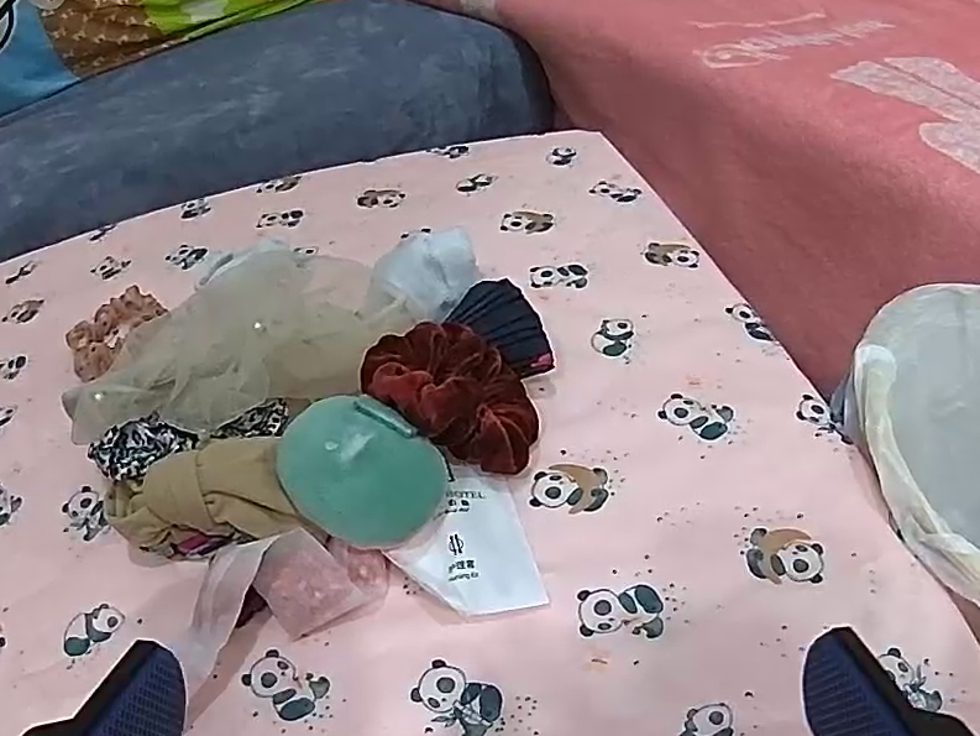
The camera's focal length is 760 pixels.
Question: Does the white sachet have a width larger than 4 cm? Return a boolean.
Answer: true

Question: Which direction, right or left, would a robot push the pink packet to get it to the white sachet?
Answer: right

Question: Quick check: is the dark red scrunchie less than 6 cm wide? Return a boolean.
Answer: false

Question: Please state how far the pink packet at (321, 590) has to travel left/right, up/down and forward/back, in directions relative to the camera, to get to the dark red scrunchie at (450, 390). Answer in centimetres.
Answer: right by 5.2 cm; up by 8.2 cm; forward by 2.3 cm

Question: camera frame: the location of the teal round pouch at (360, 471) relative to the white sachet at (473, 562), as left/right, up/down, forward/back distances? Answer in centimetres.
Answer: left by 4.5 cm; up by 3.8 cm; back by 0.9 cm

